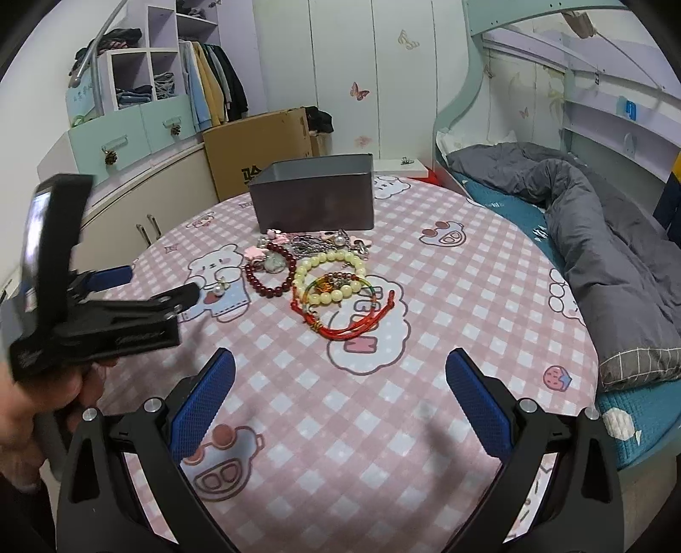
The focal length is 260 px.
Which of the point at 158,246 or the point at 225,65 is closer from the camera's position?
the point at 158,246

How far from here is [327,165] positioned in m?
0.342

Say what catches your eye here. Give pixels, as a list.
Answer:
- red cord bracelet (344, 317)
- grey duvet (596, 238)

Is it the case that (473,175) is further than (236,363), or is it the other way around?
(473,175)

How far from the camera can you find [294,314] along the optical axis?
209 millimetres

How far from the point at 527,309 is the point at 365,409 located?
158mm

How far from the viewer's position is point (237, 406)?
14.7 cm

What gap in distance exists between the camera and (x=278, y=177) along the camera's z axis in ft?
1.170

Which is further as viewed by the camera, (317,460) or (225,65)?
(225,65)

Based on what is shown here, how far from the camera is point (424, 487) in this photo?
0.098 m

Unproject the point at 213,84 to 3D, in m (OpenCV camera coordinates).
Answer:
(-0.666, -1.021, 0.992)

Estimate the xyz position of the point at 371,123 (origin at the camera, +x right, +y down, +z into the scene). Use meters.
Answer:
(0.211, -1.015, 1.522)

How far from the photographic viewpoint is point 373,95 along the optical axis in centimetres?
139.3

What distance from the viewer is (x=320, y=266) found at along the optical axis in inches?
10.02

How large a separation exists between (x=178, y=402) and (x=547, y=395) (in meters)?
0.203

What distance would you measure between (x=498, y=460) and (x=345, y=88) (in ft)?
6.006

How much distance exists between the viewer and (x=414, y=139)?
1562 millimetres

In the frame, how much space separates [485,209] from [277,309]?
305mm
